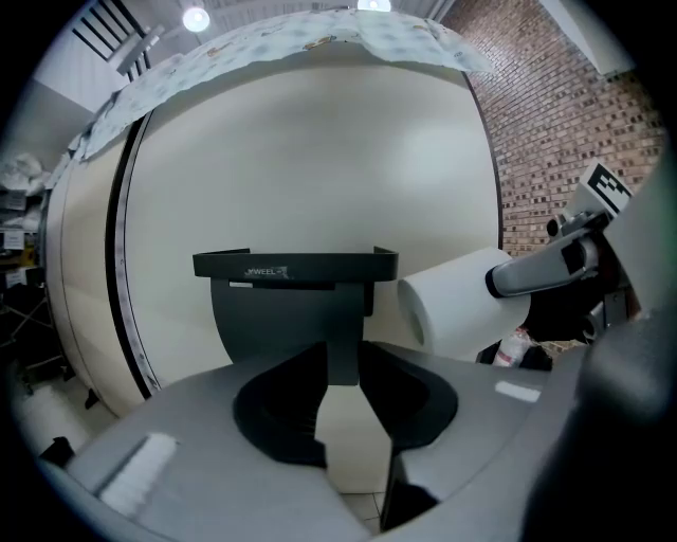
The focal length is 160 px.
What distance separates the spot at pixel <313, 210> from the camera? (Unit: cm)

around 20.5 cm

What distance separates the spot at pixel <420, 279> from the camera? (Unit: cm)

around 12.9 cm

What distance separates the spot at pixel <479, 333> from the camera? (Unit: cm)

around 9.7 cm

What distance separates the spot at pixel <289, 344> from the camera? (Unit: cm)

around 12.4 cm

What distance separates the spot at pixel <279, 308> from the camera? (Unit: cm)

around 11.2 cm

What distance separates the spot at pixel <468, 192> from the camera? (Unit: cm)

around 19.3 cm

